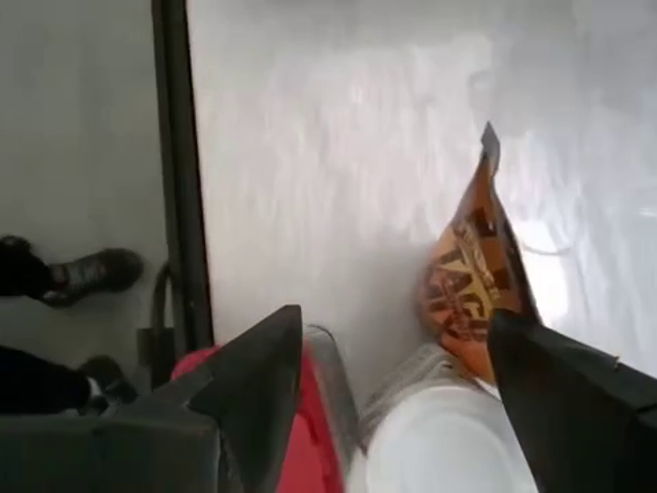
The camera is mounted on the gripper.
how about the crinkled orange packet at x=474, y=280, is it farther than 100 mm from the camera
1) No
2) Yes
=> 2) Yes
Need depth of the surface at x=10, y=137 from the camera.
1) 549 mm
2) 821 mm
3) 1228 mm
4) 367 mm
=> 3) 1228 mm
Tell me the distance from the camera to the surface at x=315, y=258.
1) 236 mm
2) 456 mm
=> 1) 236 mm
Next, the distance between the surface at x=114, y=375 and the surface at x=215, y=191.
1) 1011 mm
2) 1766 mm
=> 1) 1011 mm
